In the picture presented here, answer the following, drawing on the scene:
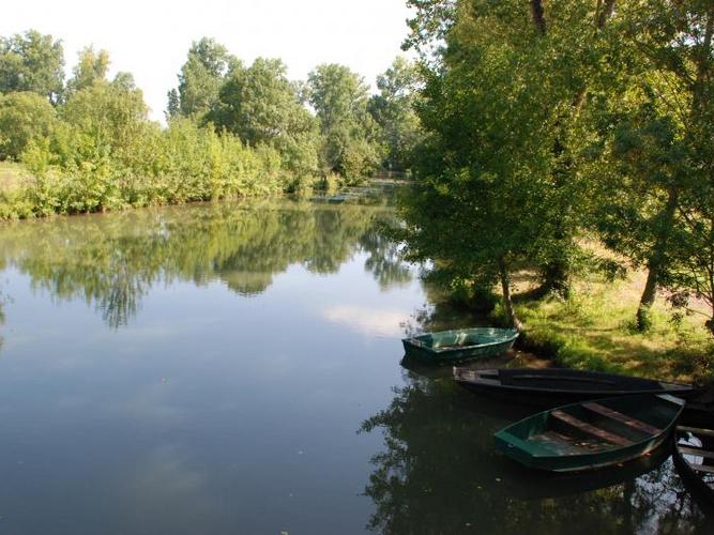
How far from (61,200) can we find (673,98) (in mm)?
38846

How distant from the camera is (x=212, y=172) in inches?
2305

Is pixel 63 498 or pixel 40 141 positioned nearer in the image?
pixel 63 498

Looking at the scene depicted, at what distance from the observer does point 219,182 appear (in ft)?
197

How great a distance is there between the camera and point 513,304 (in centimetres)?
2025

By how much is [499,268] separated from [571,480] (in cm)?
843

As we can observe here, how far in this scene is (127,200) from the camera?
47543 mm

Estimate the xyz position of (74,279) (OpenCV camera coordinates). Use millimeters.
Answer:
(-11543, 501, 23875)

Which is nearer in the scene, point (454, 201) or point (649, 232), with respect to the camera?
point (649, 232)

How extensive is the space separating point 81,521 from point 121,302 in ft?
44.3

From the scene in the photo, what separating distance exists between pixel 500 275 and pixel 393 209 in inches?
1628

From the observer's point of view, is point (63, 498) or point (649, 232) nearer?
point (63, 498)

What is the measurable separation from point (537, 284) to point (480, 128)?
7.42 m

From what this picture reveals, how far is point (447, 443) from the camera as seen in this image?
1182 centimetres

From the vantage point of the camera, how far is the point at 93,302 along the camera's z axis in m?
20.9

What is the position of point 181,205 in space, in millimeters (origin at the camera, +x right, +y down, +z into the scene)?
(-16309, -5719, 54457)

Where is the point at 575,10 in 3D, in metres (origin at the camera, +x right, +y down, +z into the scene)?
(6.96, -8.21, 18.90)

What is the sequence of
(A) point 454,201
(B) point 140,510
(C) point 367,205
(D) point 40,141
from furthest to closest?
(C) point 367,205 > (D) point 40,141 > (A) point 454,201 > (B) point 140,510

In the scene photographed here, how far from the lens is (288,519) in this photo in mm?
8953

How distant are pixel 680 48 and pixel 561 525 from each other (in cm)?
907

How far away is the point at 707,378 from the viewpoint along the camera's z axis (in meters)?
13.2

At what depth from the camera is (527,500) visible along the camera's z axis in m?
9.77

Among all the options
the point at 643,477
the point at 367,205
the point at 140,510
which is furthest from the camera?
the point at 367,205
